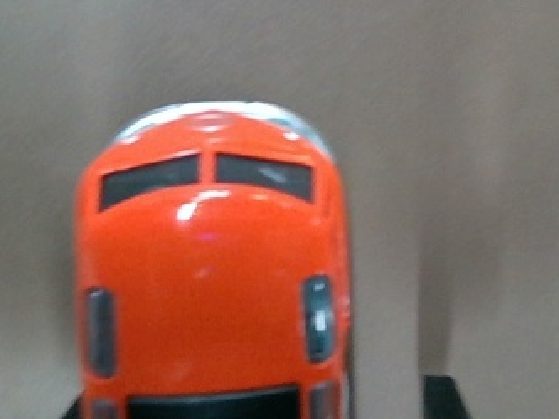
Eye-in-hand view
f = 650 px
> Say the depth of the surface at x=31, y=115. [centimetres] Leave out the unit.
14
> which is deeper the surface at x=27, y=278 or the bus at x=211, y=285
surface at x=27, y=278
> What distance separates the surface at x=219, y=251 from the camera, in centimetres? Leave out the unit.
11
> I'd like to know the distance between the bus at x=211, y=285 and the surface at x=268, y=66. [centimetres] Leave out the unit.
5
